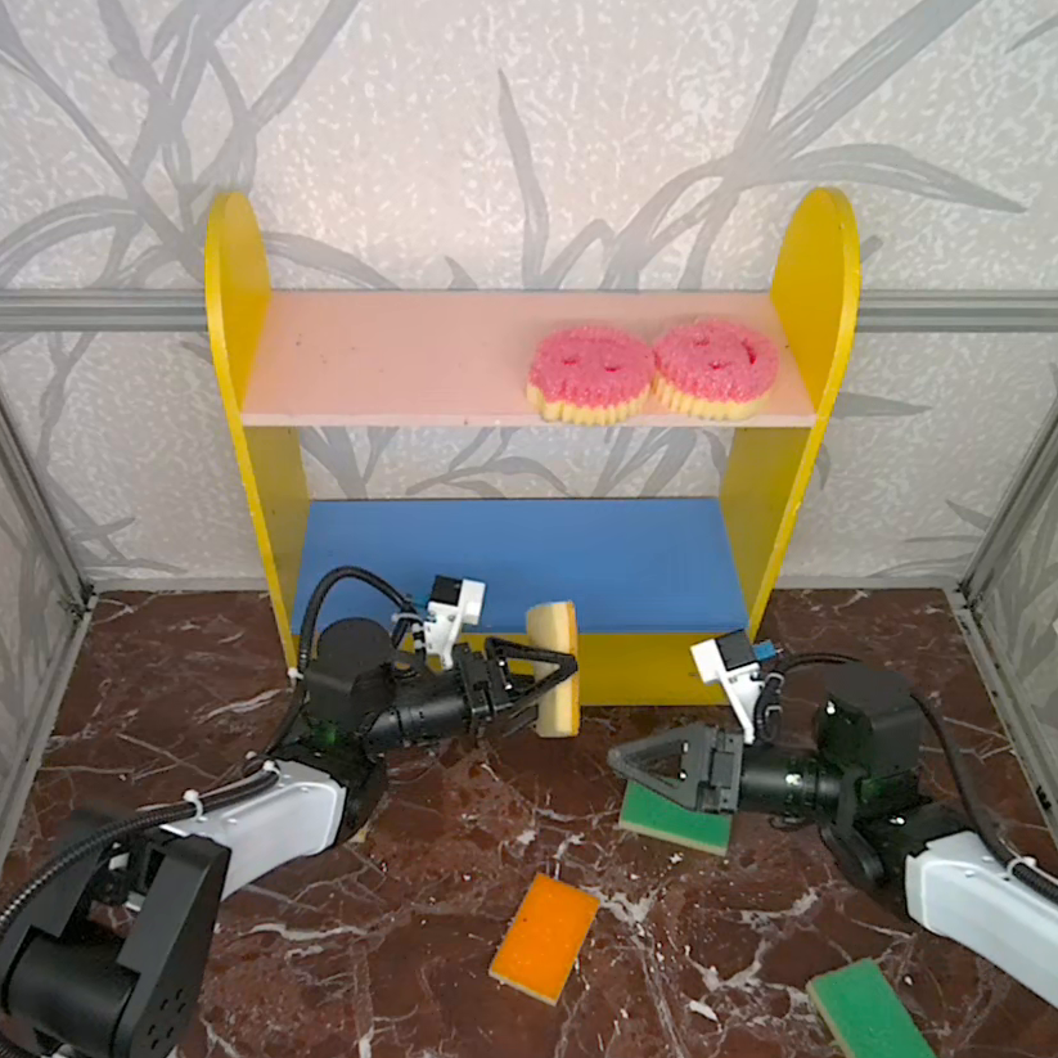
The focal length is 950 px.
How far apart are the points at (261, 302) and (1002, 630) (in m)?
1.001
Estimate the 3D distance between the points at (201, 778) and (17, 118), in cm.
65.4
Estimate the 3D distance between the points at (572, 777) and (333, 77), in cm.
71.6
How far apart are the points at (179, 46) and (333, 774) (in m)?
0.631
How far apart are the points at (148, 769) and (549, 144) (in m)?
0.761
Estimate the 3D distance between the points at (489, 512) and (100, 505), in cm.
48.4
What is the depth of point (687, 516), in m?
1.136
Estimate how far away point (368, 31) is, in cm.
79.8
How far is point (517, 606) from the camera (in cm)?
84.2
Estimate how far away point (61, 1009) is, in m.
0.494
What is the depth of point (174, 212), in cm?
90.8
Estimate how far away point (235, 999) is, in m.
0.891
